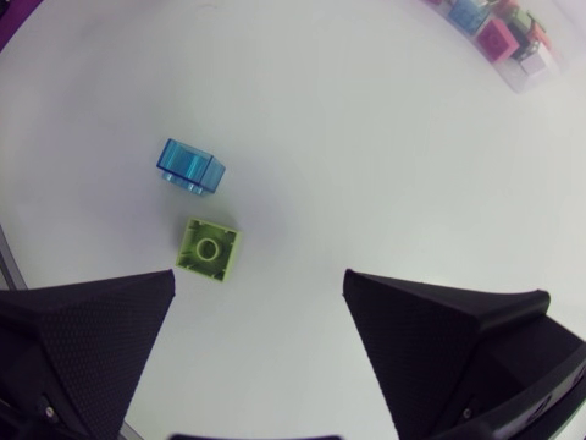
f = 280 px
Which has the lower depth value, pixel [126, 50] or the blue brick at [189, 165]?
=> Going with the blue brick at [189, 165].
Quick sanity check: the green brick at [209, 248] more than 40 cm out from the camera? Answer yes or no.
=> No
